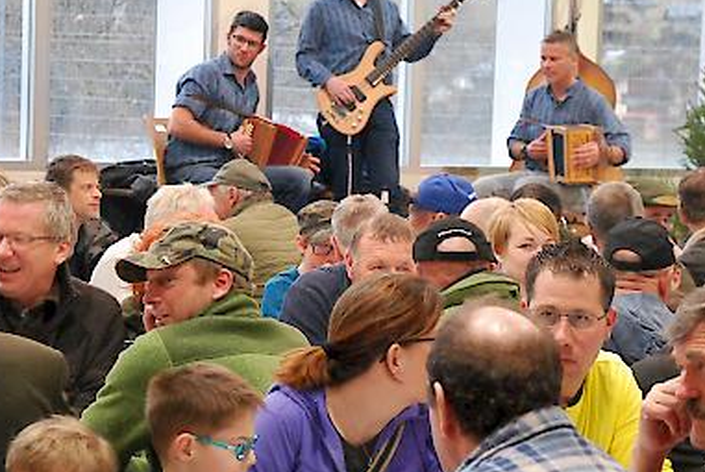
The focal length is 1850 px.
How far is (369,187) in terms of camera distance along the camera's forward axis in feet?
36.3

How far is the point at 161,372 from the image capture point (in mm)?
3733

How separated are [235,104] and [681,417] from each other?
23.7ft

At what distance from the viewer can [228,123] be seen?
34.2 feet

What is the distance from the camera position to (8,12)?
1163 cm

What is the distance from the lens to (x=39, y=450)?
11.2 feet

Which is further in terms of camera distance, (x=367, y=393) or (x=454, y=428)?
(x=367, y=393)

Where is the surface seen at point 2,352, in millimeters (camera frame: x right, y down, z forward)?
(-726, 242, 3872)

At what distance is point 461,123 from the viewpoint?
13.9 meters

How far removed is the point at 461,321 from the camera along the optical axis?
104 inches

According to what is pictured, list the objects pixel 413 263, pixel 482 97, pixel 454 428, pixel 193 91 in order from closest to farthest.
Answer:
pixel 454 428 → pixel 413 263 → pixel 193 91 → pixel 482 97

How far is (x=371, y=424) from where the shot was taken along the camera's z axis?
3.88 m

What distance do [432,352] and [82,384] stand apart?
2295 millimetres

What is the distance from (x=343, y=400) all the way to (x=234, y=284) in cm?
81

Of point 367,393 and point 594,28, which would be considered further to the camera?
point 594,28

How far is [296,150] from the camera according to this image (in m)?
10.5

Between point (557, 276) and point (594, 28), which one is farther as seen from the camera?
point (594, 28)

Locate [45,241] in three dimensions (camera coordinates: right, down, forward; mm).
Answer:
(-791, 14, 4795)

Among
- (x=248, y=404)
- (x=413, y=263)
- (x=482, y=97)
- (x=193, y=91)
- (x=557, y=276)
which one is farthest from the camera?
(x=482, y=97)

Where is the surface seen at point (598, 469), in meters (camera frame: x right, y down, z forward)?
(0.35, 0.33, 2.58)

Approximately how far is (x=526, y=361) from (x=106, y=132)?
9.66m

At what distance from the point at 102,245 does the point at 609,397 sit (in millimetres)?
3222

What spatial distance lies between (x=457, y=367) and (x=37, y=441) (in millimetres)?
1108
